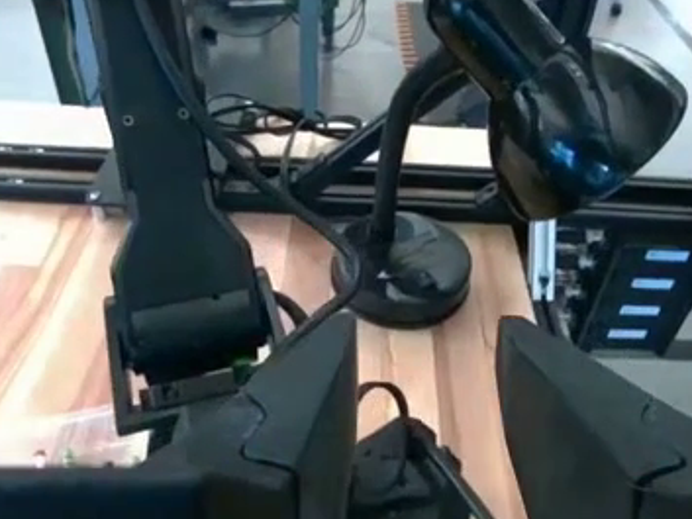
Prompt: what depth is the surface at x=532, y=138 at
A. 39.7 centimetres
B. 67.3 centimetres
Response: A

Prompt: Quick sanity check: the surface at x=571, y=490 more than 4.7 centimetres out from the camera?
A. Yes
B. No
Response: A

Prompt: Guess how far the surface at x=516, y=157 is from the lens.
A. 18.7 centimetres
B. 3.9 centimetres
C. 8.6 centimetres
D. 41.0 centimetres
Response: D

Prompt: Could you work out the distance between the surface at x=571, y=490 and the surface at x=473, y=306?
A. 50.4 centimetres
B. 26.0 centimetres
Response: A

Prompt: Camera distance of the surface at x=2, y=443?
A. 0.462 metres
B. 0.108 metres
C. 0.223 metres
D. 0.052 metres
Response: A

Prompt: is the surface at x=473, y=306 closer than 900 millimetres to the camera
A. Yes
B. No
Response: A

